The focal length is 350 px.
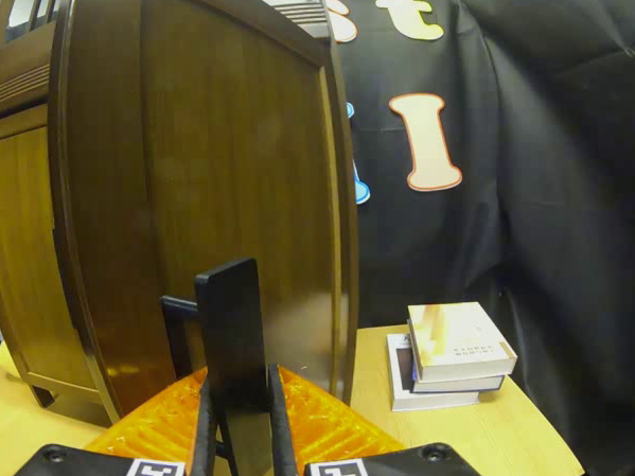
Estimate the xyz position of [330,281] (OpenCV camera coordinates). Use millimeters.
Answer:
(14, 50, 347)

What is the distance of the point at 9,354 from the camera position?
0.442 metres

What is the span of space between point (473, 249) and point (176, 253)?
0.986 meters

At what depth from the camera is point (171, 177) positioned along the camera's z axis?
14.4 centimetres

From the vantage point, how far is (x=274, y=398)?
112mm

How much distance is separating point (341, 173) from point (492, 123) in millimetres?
841

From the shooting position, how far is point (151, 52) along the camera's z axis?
0.123 m

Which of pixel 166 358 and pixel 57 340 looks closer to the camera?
pixel 166 358

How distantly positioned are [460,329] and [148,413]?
2.017 ft

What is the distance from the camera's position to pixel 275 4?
11.67 inches

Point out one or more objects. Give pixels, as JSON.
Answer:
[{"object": "table", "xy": [517, 451]}]

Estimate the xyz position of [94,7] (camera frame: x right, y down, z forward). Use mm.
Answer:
(-84, -109, 87)

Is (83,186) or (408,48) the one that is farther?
(408,48)

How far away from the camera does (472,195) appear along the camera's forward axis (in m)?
0.937

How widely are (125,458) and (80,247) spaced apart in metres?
0.085

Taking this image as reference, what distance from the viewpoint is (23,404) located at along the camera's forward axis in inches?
15.95

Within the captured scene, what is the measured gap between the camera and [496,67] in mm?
841

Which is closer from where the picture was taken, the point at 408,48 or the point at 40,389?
the point at 40,389
